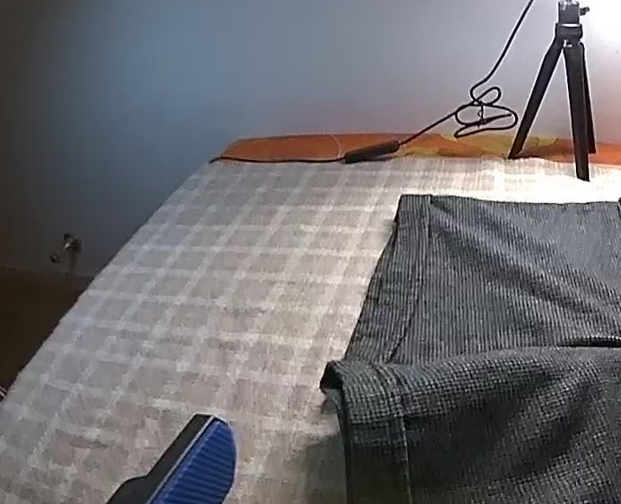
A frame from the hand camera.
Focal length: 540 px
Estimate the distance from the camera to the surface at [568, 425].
28.6 centimeters.
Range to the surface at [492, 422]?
29.5 centimeters.
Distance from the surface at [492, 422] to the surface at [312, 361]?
14.9 centimeters.
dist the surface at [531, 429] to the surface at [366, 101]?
51.7 centimeters.
